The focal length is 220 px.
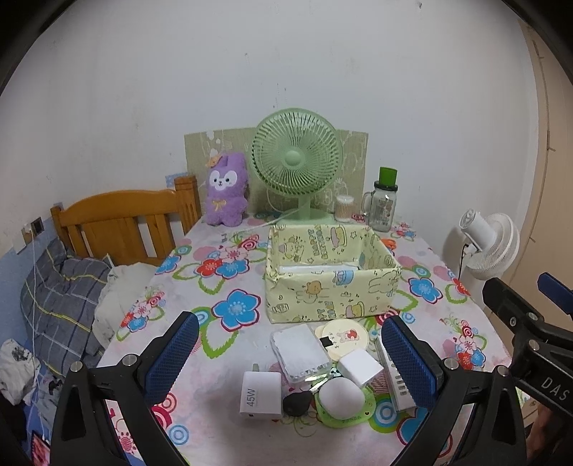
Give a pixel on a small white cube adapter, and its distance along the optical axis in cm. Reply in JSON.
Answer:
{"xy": [360, 369], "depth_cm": 22.6}

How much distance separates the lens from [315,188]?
19.95 inches

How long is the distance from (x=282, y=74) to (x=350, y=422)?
79.7cm

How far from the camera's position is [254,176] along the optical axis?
67.7cm

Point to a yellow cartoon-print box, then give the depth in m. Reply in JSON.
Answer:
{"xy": [331, 283], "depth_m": 0.286}

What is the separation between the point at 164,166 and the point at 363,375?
2.645 ft

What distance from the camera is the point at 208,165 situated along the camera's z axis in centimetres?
63.7

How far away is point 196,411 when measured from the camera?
0.199m

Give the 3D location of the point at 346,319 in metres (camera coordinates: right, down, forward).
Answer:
(0.091, 0.107, 0.327)

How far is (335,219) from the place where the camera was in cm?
68.8

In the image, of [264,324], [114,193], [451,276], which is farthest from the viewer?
[114,193]

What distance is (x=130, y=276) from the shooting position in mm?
520

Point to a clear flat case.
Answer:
[300,353]

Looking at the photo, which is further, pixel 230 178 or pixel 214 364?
pixel 230 178

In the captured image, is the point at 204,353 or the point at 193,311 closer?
the point at 204,353

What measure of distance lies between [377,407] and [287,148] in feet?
1.598

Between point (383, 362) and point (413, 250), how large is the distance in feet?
1.223

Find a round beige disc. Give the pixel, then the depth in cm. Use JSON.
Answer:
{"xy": [345, 339], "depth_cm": 29.5}

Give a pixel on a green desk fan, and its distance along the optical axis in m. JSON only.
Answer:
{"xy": [297, 161], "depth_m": 0.448}

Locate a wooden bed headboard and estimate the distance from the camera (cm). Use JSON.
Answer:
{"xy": [122, 222], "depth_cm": 70.8}

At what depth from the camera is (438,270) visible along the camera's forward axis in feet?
1.462

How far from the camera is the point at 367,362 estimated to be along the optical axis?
0.769 feet

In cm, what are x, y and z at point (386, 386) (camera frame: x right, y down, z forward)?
(12.9, 17.8, 22.9)
